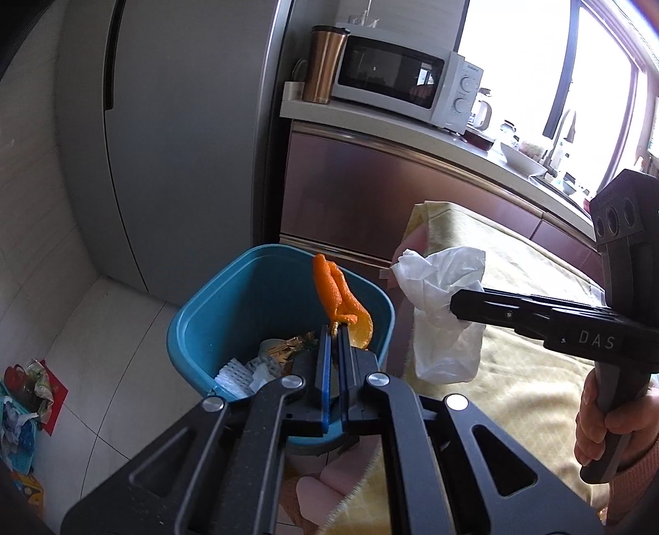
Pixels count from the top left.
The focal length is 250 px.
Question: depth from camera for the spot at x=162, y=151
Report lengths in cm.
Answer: I'd say 47.3 cm.

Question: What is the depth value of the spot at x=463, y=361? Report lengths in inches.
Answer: Roughly 5.2 in from the viewpoint.

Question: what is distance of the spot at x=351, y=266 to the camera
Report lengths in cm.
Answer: Somewhere near 72.8 cm.

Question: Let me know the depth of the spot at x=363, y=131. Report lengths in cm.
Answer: About 49.5 cm.

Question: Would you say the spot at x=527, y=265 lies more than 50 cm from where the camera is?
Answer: No.

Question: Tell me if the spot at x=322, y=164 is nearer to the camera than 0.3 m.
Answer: No.

